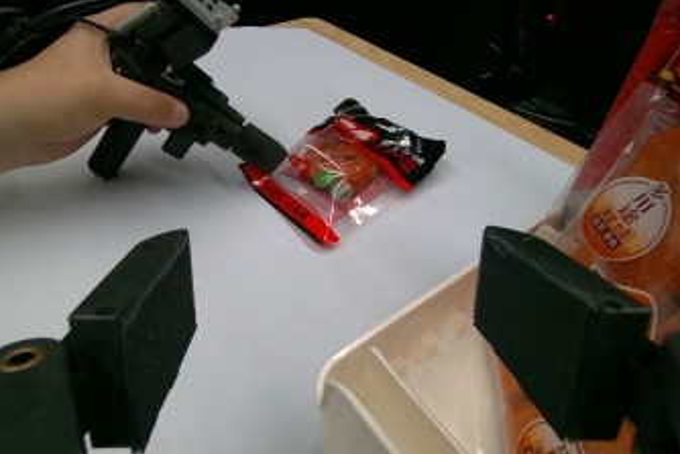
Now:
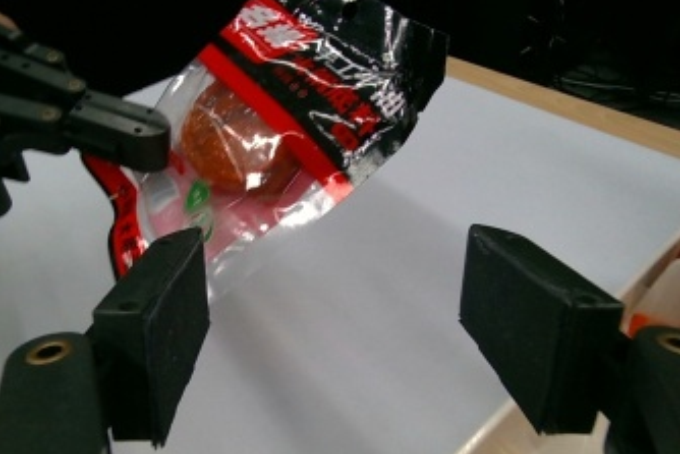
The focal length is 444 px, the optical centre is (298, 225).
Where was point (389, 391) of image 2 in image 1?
[310, 318]
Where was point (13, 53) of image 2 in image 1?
moved
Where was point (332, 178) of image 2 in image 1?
moved
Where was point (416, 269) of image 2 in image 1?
[348, 228]
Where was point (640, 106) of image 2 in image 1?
[578, 142]
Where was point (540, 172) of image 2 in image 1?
[465, 164]
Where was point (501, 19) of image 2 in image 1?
[466, 43]
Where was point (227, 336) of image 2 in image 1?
hidden
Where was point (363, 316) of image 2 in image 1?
[297, 260]
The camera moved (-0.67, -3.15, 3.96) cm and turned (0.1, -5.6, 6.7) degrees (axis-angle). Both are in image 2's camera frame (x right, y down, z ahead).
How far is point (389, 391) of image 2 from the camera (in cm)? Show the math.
In image 1: (310, 318)
Lens distortion: small
Without the rotation = (310, 318) rotated by (-0.1, 5.6, -6.7) degrees = (365, 315)
Parallax in y = 315 - 391 = -76 px
Pixels from centre = 315 - 225 = 90 px
Depth = (focal length * move down - pixels from centre * move ahead) / parallax = (444 * (-3.15) - 90 * 3.96) / (-76) = (-1398.6 - 356.4) / (-76) = -1755 / (-76) = 23.1 cm
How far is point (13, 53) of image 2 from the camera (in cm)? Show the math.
In image 1: it moved, so can't triangulate
Estimated depth ~ 19.8 cm
